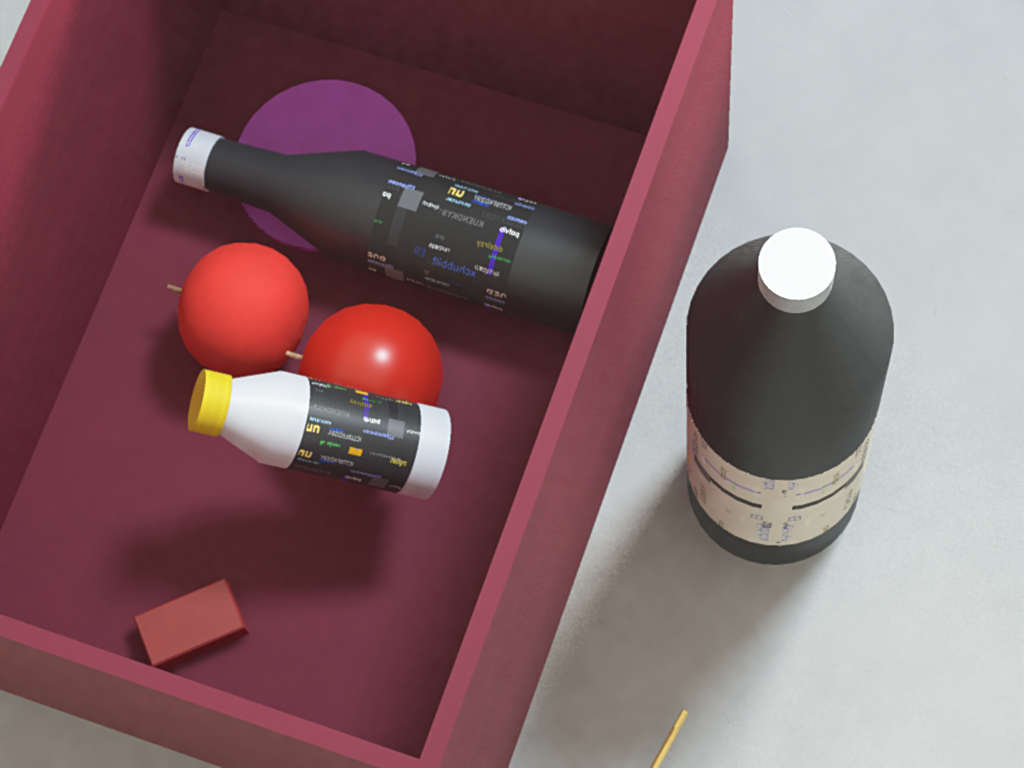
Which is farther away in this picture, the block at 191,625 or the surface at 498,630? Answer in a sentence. Of the block at 191,625 and the surface at 498,630, the one with the larger depth is the block at 191,625.
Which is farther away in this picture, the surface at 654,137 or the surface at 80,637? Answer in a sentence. Of the surface at 654,137 and the surface at 80,637, the one with the larger depth is the surface at 80,637.
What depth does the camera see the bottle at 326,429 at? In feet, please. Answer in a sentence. The bottle at 326,429 lies at roughly 3.9 feet from the camera.
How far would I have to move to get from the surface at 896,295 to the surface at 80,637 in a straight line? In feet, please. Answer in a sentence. Taking depth into account, the surface at 896,295 and the surface at 80,637 are 1.5 feet apart.
